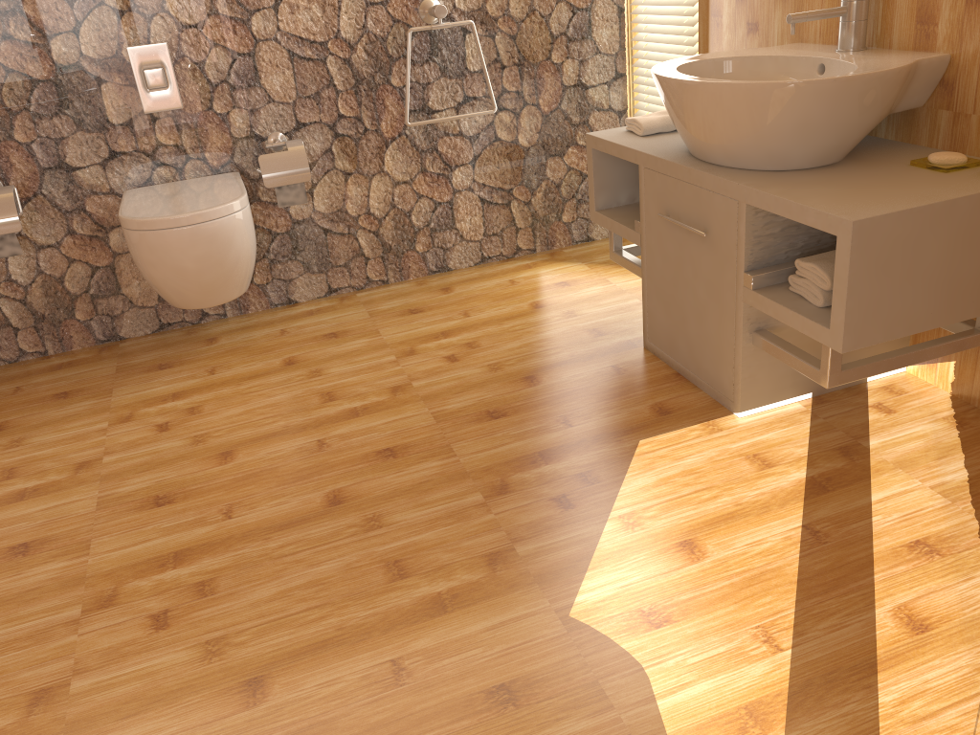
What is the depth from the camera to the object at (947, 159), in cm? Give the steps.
Opposite edges: (928, 159), (968, 159)
Actual size across the view ≈ 8.5 cm
Size in the image = 968 - 928 = 40 px
Focal length ≈ 850 px
Depth = focal length × actual size / size in the image = 850 × 8.5 / 40 = 180.6 cm
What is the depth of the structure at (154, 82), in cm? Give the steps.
Opposite edges: (146, 44), (164, 111)
Actual size across the view ≈ 21.5 cm
Size in the image = √((164 - 146)² + (111 - 44)²) = 69 px
Depth = focal length × actual size / size in the image = 850 × 21.5 / 69 = 264.9 cm
